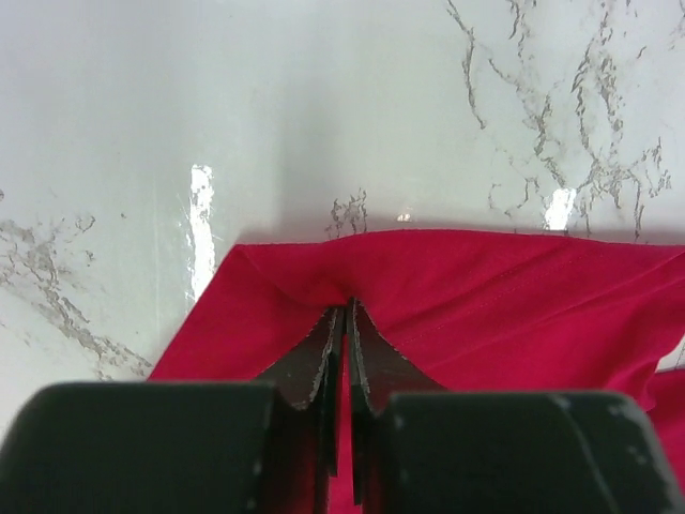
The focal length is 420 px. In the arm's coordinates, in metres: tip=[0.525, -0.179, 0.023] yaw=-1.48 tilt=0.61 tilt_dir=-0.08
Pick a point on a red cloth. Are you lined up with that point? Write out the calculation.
Red cloth: at (486, 310)
Going straight down, the gripper lands at: (342, 306)
Gap right in the image ≈ 0.055 m
Gap up in the image ≈ -0.004 m
Image right, in the arm's axes = (cos(yaw), sin(yaw)) = (cos(-1.48), sin(-1.48)) = (0.091, -0.996)
Image up, in the arm's axes = (-sin(yaw), cos(yaw)) = (0.996, 0.091)
Move = gap right × image right + gap up × image up = 0.055 × (0.091, -0.996) + (-0.004) × (0.996, 0.091) = (0.001, -0.055) m
New position = tip + move = (0.525, -0.179) + (0.001, -0.055) = (0.526, -0.234) m
Distance to move = √(0.001² + (-0.055)²) = 0.055 m
Lined up (within 0.02 m)? 0.055 ≥ 0.02, so no
